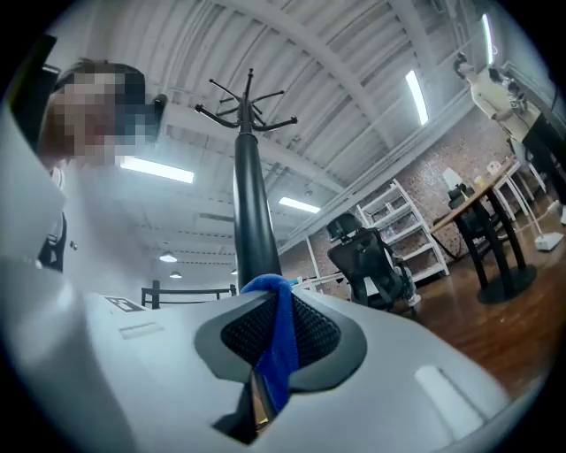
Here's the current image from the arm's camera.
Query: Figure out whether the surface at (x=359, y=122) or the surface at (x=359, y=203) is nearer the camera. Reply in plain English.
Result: That would be the surface at (x=359, y=122).
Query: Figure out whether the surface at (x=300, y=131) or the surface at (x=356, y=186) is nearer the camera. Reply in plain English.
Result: That would be the surface at (x=300, y=131).
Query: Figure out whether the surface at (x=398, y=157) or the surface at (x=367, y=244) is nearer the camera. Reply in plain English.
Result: That would be the surface at (x=367, y=244).
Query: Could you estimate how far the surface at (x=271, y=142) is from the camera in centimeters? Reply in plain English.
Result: I'd estimate 207 cm.
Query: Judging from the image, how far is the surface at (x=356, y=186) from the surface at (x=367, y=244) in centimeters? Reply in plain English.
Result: ~279 cm
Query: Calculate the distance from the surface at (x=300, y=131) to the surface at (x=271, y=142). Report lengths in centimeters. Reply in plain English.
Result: Roughly 55 cm.
